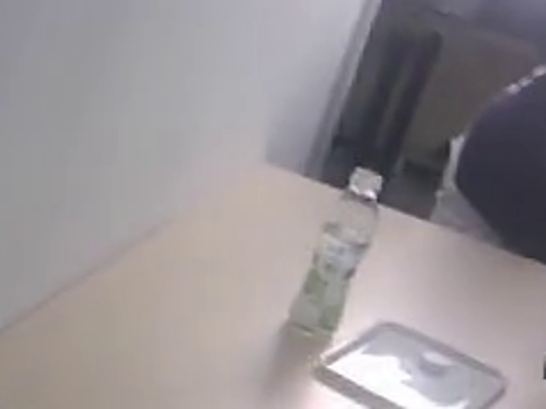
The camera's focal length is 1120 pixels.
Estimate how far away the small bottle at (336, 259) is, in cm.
135.9
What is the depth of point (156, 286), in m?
1.400
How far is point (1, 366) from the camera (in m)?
1.129
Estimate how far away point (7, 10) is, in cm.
86.1
